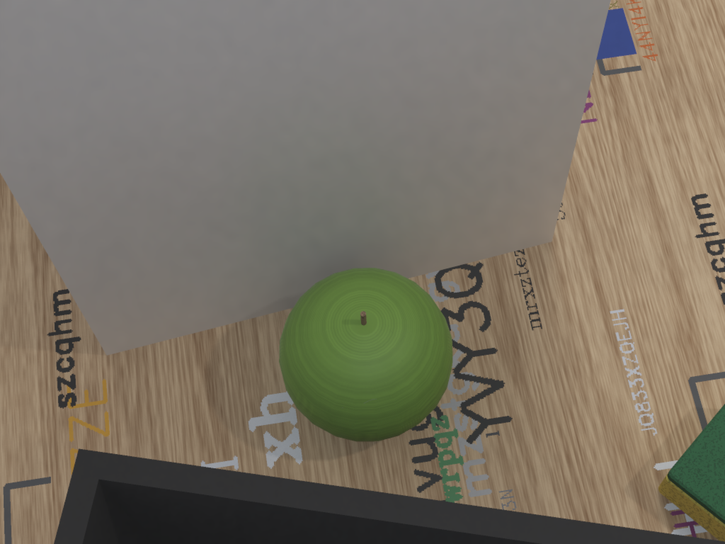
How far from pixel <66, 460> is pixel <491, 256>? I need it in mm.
Just about 240mm.
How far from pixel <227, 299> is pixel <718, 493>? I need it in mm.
Just about 250mm.
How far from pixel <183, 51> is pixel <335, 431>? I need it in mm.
Just about 211mm.
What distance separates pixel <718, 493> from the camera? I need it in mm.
Estimated at 562mm.
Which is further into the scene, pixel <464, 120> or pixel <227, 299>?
Looks like pixel <227, 299>.
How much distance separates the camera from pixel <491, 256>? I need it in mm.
Roughly 648mm from the viewpoint.
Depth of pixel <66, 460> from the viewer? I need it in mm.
Close to 608mm.
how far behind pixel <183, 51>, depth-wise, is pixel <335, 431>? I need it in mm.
140mm more distance.
